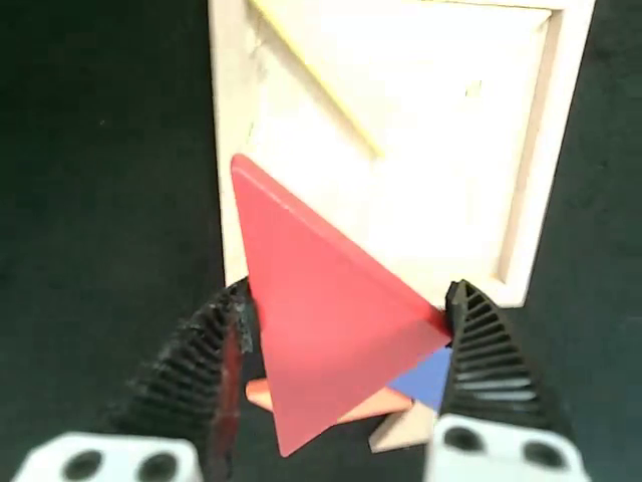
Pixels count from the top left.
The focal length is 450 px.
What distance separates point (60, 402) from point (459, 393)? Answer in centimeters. 17.6 cm
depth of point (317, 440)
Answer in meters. 0.222 m
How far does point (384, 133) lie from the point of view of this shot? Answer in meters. 0.166 m
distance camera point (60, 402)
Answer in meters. 0.193 m
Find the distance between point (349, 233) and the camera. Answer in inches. 7.1 in
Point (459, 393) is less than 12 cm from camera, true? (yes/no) yes
